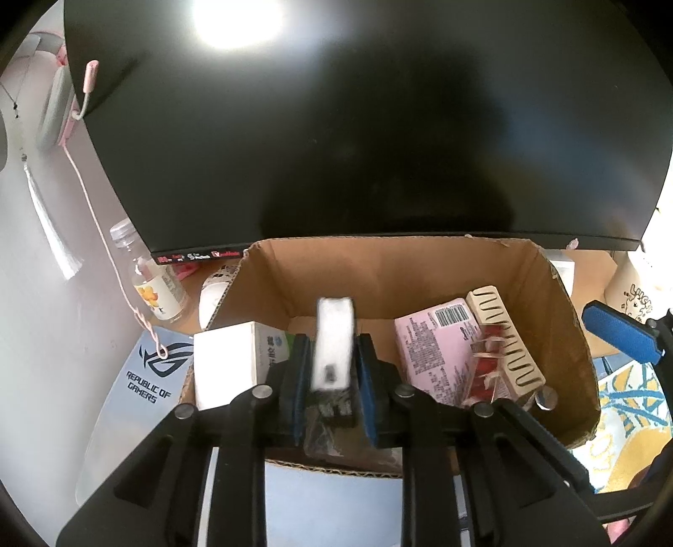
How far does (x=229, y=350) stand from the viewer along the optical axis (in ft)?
0.388

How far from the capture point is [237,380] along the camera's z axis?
111 mm

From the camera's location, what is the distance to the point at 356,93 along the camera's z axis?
0.401ft

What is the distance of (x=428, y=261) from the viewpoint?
0.635 ft

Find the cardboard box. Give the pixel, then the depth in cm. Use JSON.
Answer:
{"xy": [379, 269], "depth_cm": 20.7}

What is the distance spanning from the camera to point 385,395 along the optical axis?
0.079 metres

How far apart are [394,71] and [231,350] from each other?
0.173 m

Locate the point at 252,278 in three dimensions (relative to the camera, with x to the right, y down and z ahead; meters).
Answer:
(-0.064, 0.002, 0.199)

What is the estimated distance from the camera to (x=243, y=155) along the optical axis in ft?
0.509

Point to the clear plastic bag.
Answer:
(337,442)

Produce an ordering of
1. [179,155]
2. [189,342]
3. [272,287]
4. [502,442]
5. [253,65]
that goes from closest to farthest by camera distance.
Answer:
[502,442]
[253,65]
[179,155]
[272,287]
[189,342]

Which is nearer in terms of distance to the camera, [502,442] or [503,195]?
[502,442]

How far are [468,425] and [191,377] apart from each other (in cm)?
13.4

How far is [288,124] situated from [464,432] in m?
0.174

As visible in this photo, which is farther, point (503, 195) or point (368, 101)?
point (503, 195)

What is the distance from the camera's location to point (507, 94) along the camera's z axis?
0.103m

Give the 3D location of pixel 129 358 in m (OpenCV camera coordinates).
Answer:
(-0.268, 0.109, 0.251)

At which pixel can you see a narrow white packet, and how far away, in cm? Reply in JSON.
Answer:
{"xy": [333, 337], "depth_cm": 10.2}

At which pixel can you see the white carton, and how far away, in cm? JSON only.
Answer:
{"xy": [227, 366], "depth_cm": 11.5}

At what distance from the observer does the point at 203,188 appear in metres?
0.174

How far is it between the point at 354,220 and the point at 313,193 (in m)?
0.037
